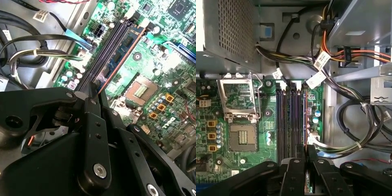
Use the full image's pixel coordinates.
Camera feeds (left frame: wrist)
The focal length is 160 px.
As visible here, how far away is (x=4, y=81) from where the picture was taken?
0.588 ft

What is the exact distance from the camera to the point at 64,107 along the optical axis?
10.5 cm

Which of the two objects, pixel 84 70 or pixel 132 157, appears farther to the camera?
pixel 84 70

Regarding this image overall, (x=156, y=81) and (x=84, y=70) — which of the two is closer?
(x=84, y=70)

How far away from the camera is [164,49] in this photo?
22.1cm

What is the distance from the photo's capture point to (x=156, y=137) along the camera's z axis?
30.2cm

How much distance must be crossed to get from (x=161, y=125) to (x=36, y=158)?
0.265 metres

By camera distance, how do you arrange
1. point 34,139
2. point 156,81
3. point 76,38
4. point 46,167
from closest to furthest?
1. point 46,167
2. point 76,38
3. point 156,81
4. point 34,139

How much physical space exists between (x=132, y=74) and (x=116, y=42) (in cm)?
5.5

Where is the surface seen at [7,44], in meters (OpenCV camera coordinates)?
(-0.097, -0.057, 0.166)

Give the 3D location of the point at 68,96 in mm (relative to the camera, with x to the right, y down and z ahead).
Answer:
(-20, -1, 110)

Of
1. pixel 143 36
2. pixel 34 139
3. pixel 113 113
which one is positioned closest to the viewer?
pixel 113 113

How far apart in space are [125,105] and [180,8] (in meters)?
0.145

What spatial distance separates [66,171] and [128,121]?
0.224m

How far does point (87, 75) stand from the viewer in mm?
225

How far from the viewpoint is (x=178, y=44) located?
8.48 inches

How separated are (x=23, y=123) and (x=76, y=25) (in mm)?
175

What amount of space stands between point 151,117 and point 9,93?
24.2 cm

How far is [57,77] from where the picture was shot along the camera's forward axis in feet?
0.752

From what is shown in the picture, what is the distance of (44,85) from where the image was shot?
23.7 cm

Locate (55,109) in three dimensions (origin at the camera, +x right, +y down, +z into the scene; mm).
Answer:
(-27, 7, 102)

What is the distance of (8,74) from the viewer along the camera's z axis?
0.604ft

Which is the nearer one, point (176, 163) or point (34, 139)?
point (176, 163)
